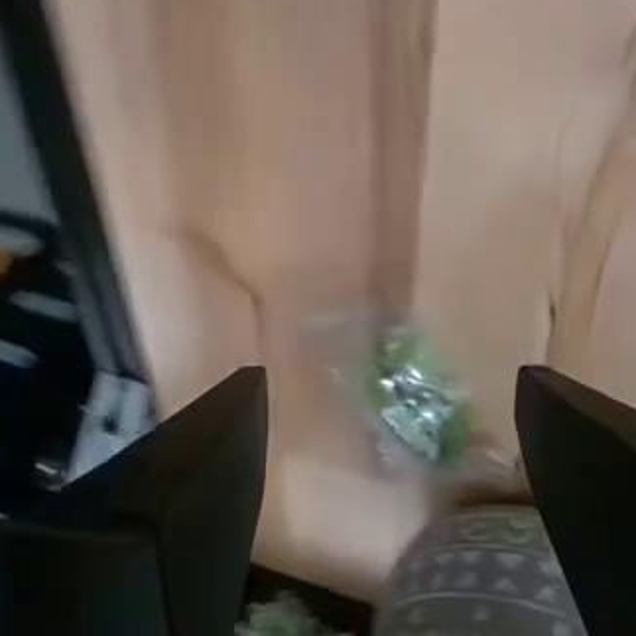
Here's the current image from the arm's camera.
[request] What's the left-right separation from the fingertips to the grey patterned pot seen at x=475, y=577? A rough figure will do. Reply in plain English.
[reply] The left/right gap between the gripper fingers and the grey patterned pot seen at x=475, y=577 measures 3 cm to the right.
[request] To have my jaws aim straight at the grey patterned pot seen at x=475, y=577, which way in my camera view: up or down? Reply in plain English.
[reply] Judging by the wrist camera, the tool tip reaches alignment with the grey patterned pot seen at x=475, y=577 by moving down.
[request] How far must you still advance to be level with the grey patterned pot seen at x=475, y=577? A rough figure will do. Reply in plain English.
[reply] Along where the gripper points, the separation between its tips and the grey patterned pot seen at x=475, y=577 is 4 cm.
